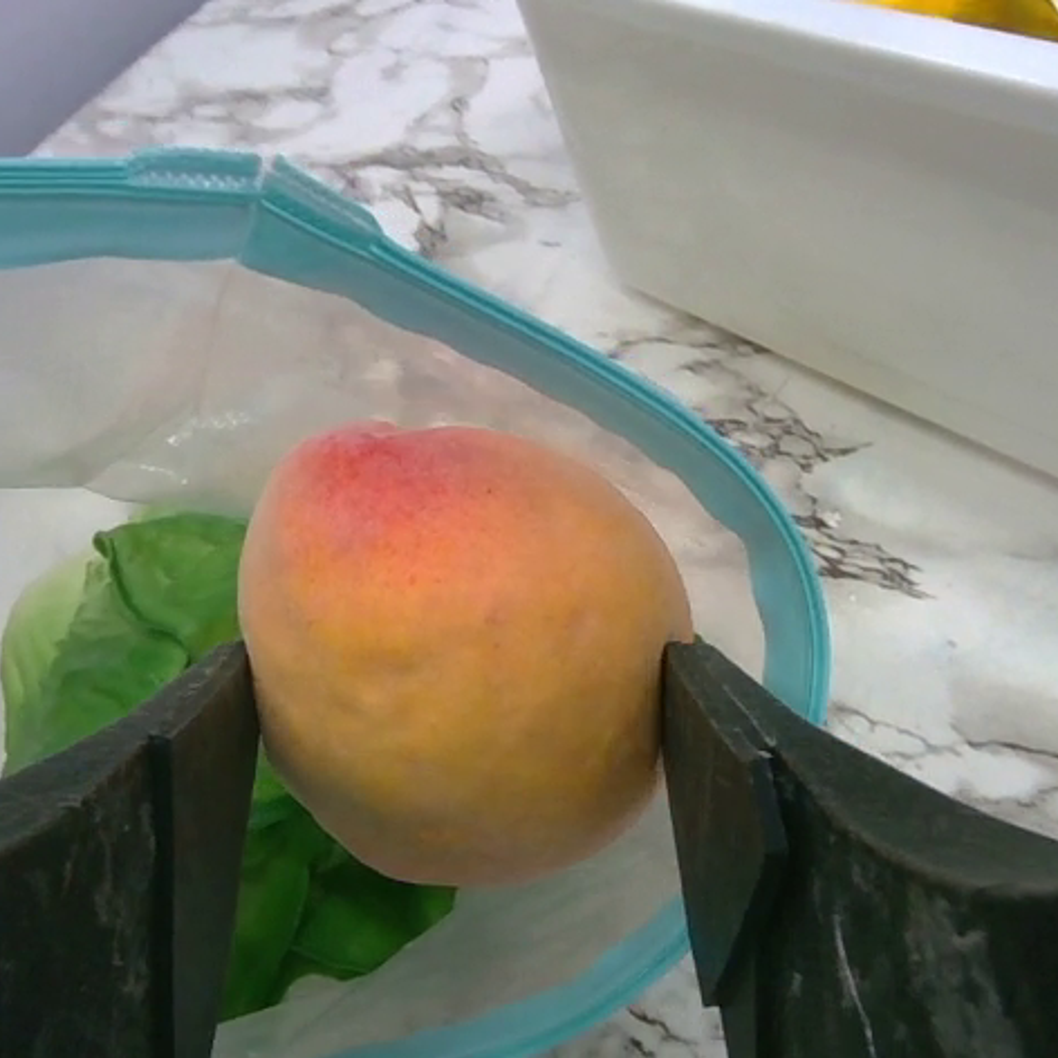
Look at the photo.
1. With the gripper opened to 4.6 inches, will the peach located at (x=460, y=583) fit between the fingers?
yes
